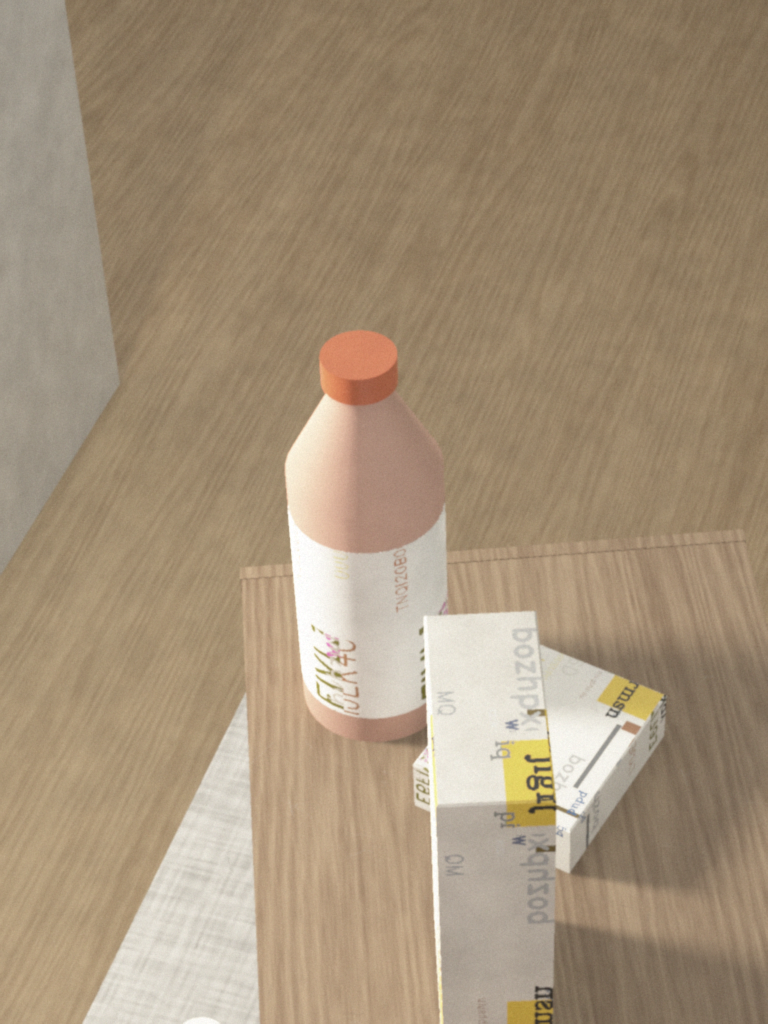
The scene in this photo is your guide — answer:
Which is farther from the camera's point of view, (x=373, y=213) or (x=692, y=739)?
(x=373, y=213)

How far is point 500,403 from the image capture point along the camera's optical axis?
3423 millimetres

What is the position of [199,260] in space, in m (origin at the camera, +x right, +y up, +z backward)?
(-0.282, 0.385, -3.696)

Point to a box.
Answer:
[491,818]

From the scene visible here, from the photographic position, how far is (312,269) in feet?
12.038

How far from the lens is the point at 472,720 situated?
2.657ft

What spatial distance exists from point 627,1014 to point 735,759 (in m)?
0.139

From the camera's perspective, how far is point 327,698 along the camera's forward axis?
102.9 centimetres

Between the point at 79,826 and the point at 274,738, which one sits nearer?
the point at 274,738

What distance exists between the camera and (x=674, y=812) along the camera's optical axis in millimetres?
1002

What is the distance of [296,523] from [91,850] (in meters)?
1.948

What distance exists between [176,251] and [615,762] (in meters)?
2.804

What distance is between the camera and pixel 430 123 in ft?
12.947

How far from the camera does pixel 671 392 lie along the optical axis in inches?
134.94

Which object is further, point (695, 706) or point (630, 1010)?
point (695, 706)

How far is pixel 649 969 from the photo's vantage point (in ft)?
3.099

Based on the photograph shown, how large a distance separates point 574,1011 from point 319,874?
0.400ft

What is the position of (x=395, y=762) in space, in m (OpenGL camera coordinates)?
(0.005, -0.107, -1.028)
